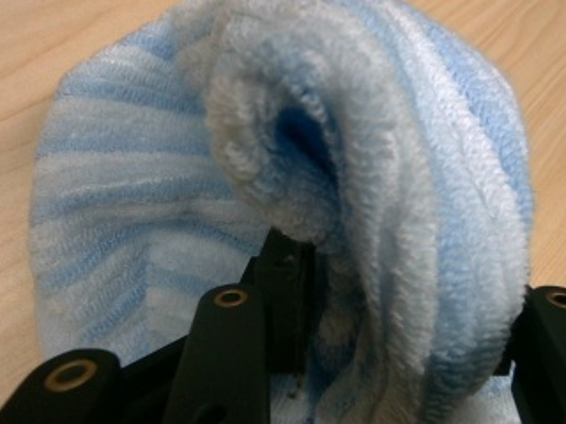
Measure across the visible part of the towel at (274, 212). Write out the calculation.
Actual span ≈ 11.9 cm
Edge pixels: (30, 212), (531, 212)
Span in the image = 531 − 30 = 501 px
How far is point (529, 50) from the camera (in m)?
0.260
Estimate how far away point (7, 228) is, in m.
0.123
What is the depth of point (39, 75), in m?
0.141
